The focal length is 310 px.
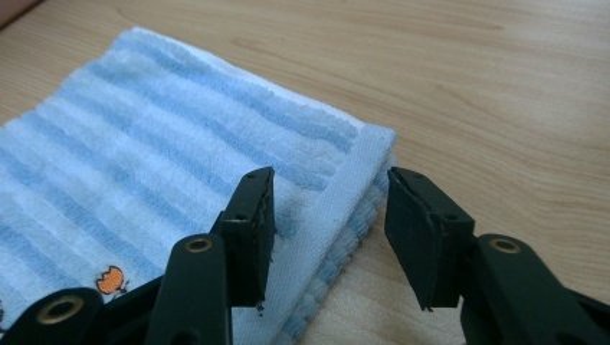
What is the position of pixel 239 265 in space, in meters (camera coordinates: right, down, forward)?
(-0.014, 0.020, 0.068)

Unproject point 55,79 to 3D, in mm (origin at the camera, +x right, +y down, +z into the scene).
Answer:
(-139, -51, 173)

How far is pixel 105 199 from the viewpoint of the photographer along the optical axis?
0.112m

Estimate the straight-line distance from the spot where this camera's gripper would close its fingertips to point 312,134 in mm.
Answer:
22

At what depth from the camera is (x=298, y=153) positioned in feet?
0.384

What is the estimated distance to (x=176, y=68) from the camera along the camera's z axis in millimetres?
143

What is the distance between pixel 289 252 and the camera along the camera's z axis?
0.312ft

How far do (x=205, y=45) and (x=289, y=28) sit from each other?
0.165 feet

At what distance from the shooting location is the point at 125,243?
10.6 cm

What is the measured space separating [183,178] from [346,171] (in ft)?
0.198

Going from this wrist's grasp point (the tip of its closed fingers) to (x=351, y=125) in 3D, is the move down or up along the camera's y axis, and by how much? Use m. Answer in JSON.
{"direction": "up", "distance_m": 0.023}

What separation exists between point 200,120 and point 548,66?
170 millimetres

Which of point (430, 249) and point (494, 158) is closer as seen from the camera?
point (430, 249)

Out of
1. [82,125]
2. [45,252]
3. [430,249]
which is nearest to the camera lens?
[430,249]

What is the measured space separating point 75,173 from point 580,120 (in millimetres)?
211

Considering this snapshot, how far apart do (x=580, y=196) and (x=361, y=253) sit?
0.288 feet

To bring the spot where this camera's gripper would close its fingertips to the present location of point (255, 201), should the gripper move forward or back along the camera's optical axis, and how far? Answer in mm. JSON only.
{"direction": "back", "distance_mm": 38}

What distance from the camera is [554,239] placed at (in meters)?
0.111

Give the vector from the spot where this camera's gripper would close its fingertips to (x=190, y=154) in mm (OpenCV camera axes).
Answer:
(-53, -13, 9)

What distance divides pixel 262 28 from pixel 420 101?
10.2 centimetres

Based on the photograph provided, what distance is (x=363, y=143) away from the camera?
11.0cm

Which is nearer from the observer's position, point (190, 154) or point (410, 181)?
point (410, 181)

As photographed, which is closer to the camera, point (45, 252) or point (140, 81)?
point (45, 252)

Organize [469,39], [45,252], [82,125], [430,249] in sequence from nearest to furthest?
[430,249] < [45,252] < [82,125] < [469,39]

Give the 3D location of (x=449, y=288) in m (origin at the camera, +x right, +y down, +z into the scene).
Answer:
(0.034, 0.027, 0.072)

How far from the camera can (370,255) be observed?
0.369 feet

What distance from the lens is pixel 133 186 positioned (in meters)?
0.115
